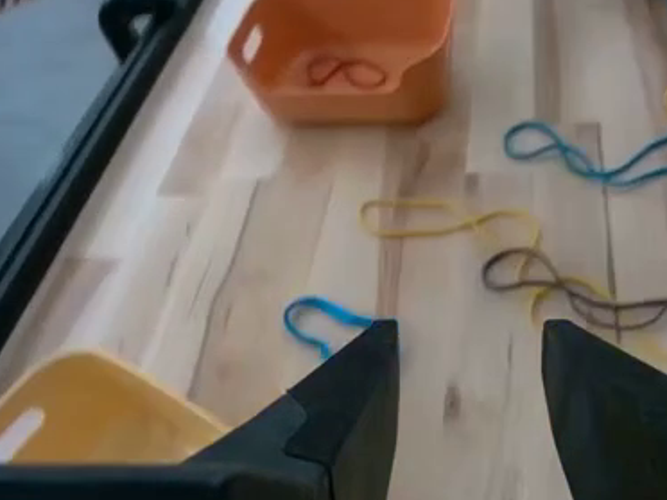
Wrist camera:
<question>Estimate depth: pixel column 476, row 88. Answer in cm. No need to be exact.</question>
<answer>Its depth is about 41 cm.</answer>
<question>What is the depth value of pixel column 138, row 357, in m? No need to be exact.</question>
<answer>The camera is 0.35 m from pixel column 138, row 357.</answer>
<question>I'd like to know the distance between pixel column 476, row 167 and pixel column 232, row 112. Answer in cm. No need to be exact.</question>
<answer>Approximately 20 cm.</answer>
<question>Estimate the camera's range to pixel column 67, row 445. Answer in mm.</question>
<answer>About 309 mm from the camera.</answer>
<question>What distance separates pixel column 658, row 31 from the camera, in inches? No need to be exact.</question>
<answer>Somewhere near 16 in.</answer>
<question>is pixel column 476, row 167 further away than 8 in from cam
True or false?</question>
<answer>True</answer>
